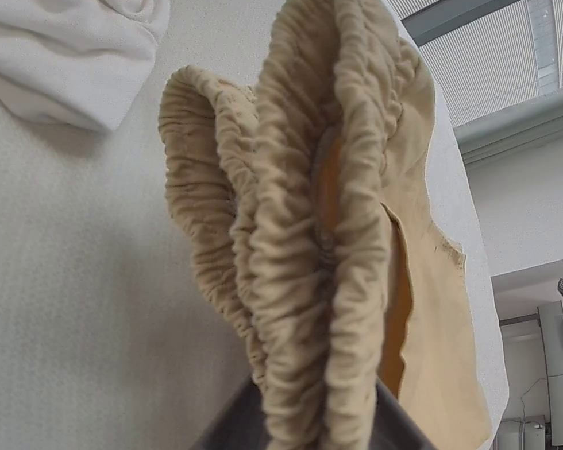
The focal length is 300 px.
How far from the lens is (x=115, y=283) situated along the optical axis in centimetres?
9.3

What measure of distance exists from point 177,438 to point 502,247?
2038 mm

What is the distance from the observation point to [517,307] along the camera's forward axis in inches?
73.52

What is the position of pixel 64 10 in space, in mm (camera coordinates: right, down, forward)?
(-80, -74, 77)

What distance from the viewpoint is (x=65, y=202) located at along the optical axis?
0.279 feet

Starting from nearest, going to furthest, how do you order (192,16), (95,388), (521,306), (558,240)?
(95,388)
(192,16)
(558,240)
(521,306)

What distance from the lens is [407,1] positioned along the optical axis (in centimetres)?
101.8

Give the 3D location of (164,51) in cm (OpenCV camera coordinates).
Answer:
(-5.8, -8.2, 12.4)

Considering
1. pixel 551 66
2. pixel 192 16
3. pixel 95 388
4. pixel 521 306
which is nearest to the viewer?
pixel 95 388

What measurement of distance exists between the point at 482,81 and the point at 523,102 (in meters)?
0.317

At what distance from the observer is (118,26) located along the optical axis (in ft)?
0.309

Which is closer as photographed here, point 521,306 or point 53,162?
point 53,162

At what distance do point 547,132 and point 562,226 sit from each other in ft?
1.905

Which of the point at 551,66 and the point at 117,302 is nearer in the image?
the point at 117,302

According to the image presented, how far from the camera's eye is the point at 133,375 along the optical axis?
0.293 ft

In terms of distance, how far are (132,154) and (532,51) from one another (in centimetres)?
176.7

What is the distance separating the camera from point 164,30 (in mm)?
117

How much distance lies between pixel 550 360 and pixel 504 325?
0.452 meters

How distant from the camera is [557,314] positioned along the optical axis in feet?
4.950

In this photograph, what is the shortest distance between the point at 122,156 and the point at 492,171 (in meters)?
2.130

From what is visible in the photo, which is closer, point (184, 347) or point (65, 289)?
point (65, 289)

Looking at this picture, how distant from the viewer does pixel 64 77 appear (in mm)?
80

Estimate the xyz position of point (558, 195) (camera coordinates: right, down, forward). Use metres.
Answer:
(1.664, -0.139, 1.353)
